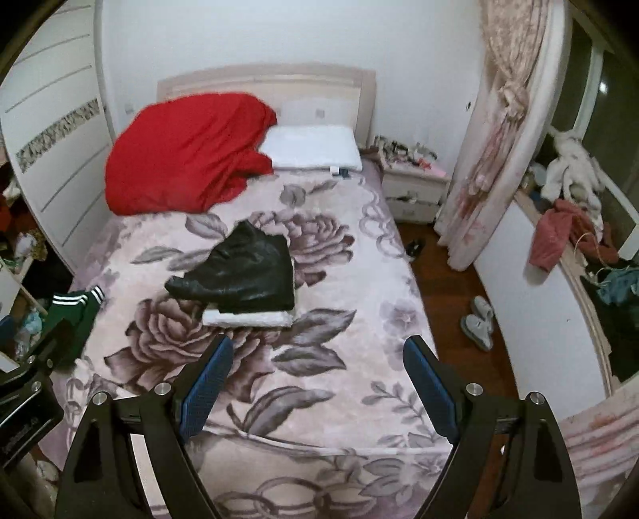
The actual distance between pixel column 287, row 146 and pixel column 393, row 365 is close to 126.2 cm.
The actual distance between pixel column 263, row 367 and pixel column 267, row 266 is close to 29.0 cm.
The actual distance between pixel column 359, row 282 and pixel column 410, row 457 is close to 59.7 cm.
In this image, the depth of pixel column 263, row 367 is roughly 62.0 cm.
